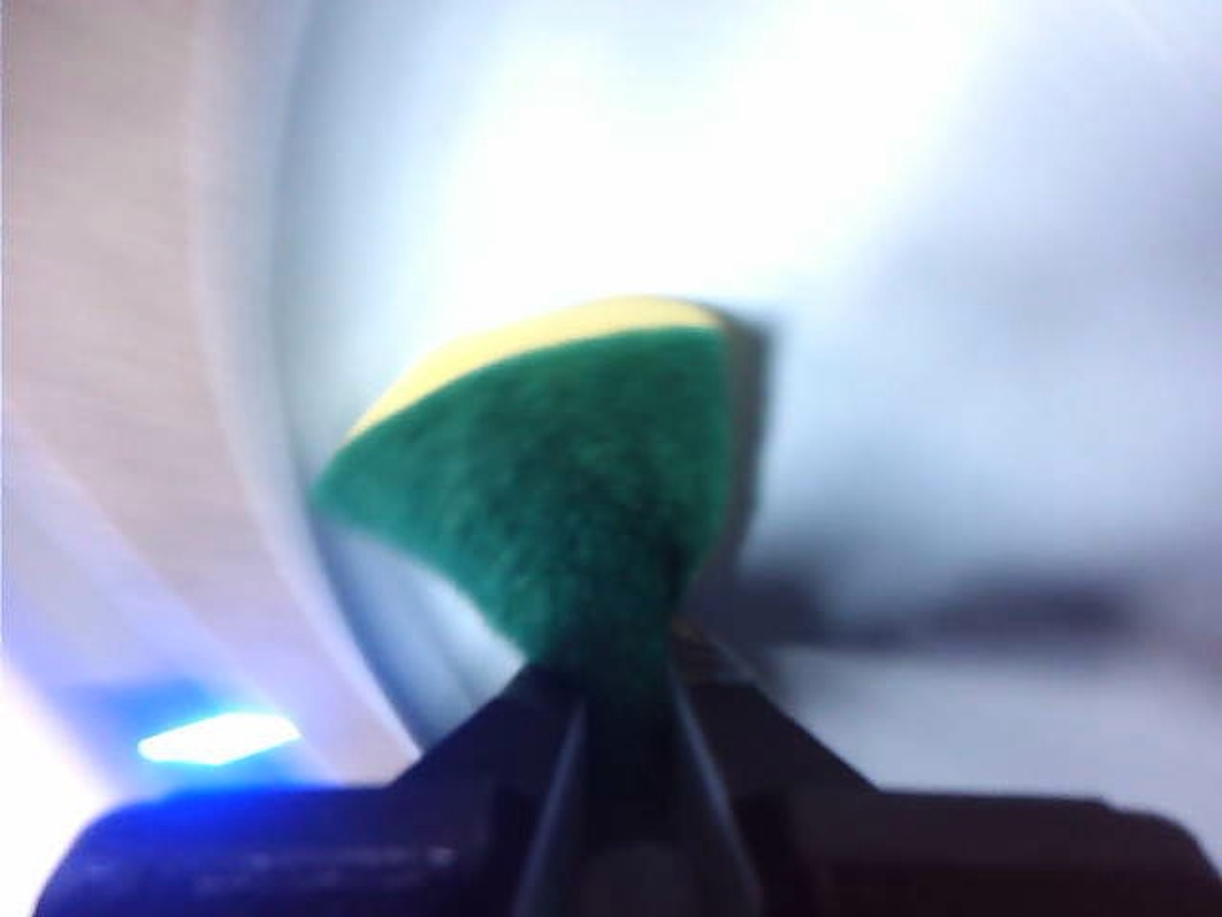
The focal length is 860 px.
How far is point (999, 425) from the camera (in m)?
0.150
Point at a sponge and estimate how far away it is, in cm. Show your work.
Location: (545, 459)
Edges: (477, 605), (676, 301)
Size in pixels = √((676 − 477)² + (605 − 301)²) = 363 px
Real size ≈ 6.2 cm
Distance = focal length × real size / size in pixels = 860 × 6.2 / 363 = 14.7 cm
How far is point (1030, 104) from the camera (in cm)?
13.0
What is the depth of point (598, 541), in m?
0.132
